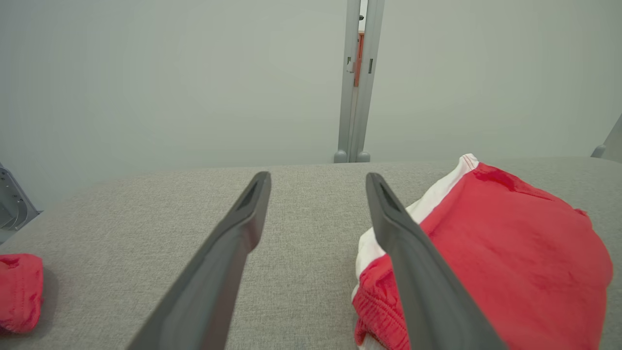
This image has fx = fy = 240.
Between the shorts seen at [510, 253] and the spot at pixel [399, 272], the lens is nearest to the spot at pixel [399, 272].
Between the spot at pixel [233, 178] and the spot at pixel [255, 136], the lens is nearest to the spot at pixel [233, 178].
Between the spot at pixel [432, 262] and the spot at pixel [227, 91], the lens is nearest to the spot at pixel [432, 262].
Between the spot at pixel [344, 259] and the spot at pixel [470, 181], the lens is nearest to the spot at pixel [344, 259].
